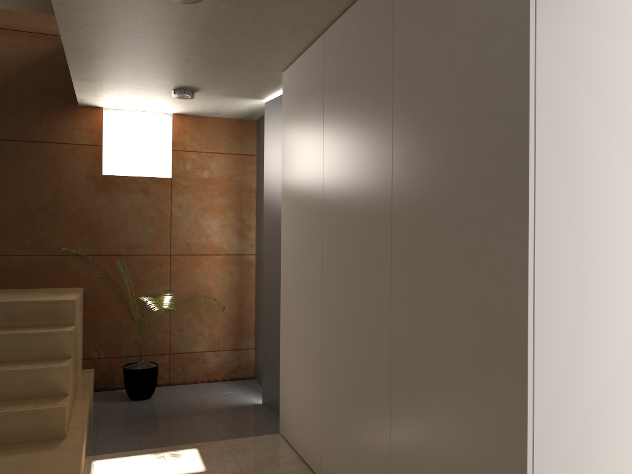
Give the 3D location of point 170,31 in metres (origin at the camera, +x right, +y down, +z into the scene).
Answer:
(-0.82, -1.15, 3.07)

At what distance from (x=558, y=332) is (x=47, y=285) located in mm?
4356

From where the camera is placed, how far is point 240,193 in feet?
17.4

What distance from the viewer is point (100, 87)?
424 cm

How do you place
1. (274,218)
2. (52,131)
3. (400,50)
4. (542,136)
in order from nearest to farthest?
1. (542,136)
2. (400,50)
3. (274,218)
4. (52,131)

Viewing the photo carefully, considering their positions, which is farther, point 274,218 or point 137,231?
point 137,231

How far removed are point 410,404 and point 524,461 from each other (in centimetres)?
63

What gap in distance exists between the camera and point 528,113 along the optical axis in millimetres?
1531

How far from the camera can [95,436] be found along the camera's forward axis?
12.3 feet

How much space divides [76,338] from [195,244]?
4.86 feet

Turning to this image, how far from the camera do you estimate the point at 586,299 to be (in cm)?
160

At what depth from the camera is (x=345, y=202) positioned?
2.73 metres

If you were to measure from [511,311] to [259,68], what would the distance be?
2712mm

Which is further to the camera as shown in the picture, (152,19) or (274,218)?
(274,218)

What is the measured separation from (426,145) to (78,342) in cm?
331

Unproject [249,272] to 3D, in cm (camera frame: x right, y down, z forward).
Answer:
(-65, 35, 533)

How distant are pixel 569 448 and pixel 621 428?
0.67 feet

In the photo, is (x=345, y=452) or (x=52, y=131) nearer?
(x=345, y=452)

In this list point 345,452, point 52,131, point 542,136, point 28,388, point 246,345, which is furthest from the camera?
point 246,345

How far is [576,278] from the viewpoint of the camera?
159cm

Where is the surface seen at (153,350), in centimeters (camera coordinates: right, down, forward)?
(-149, 104, 502)

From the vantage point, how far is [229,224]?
5.27 metres

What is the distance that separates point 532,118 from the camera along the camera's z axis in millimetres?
1531
